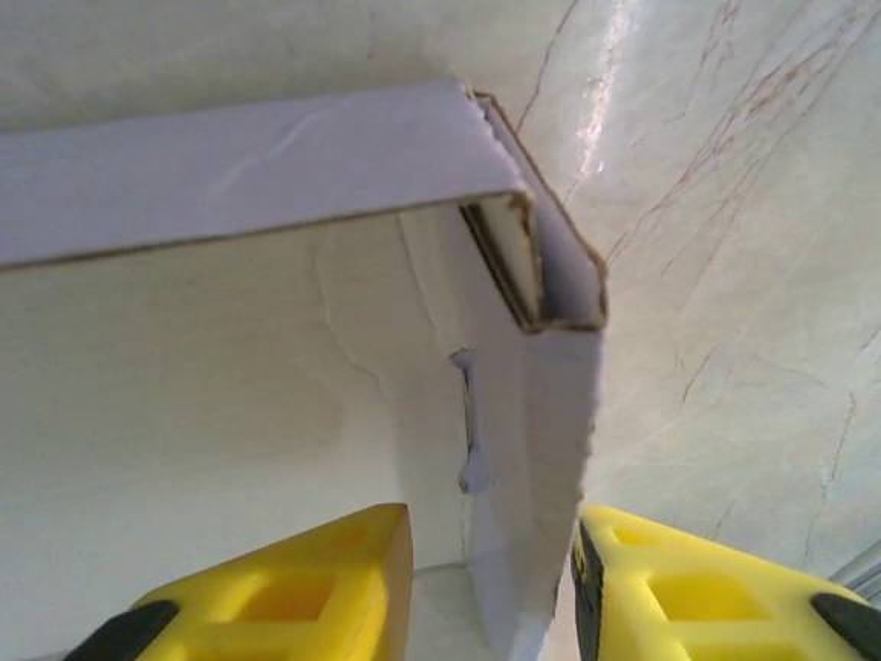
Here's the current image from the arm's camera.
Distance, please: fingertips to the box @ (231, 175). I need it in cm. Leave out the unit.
6.5
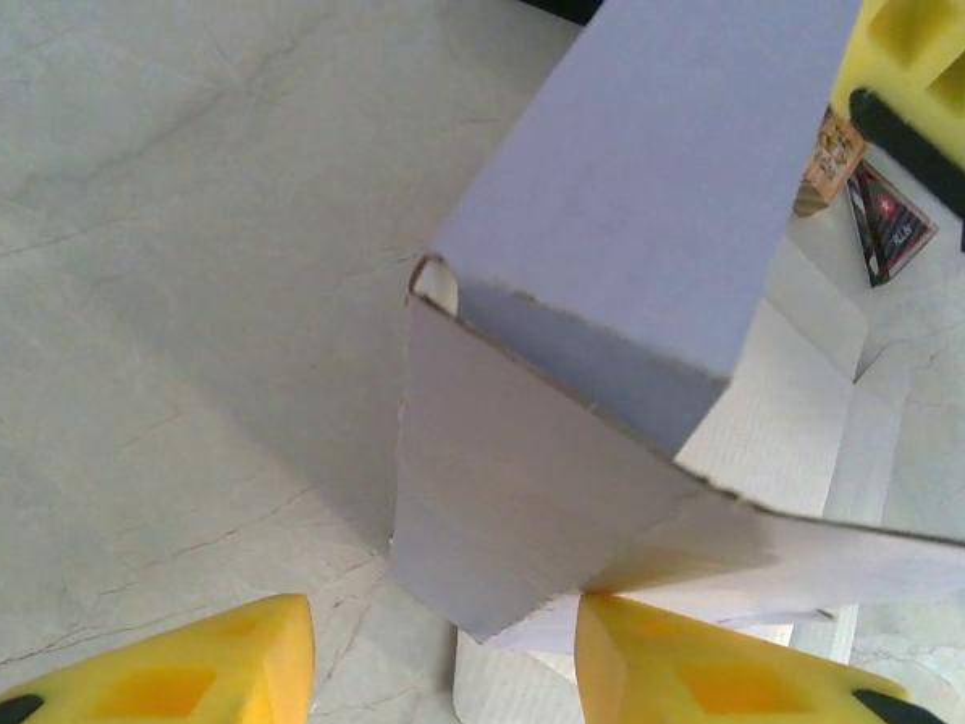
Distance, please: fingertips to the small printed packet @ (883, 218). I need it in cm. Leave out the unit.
35.1
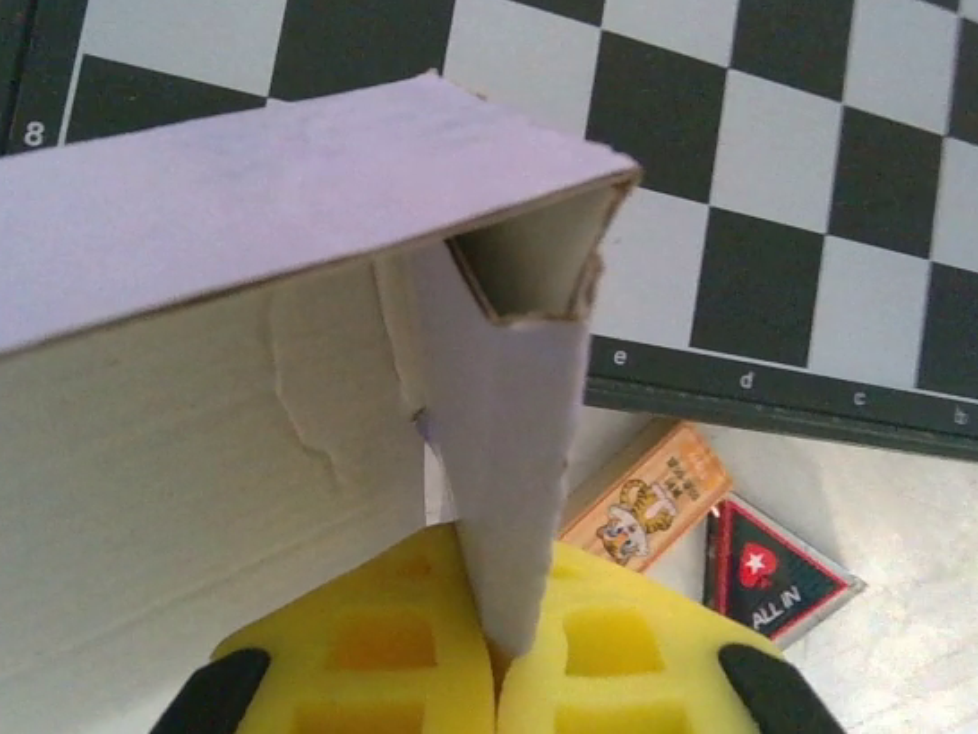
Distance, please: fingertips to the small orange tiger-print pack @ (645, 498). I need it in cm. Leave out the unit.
13.5
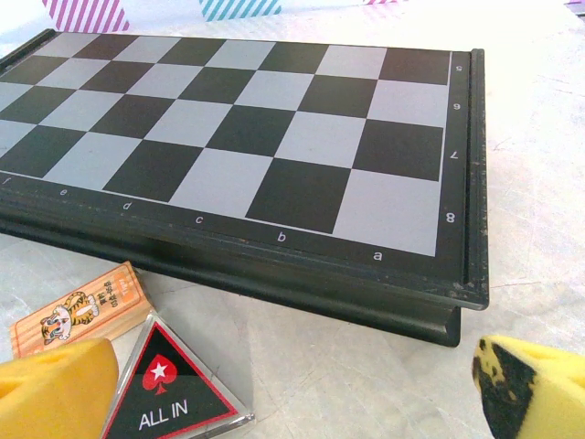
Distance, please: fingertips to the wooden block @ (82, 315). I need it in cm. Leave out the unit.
12.2
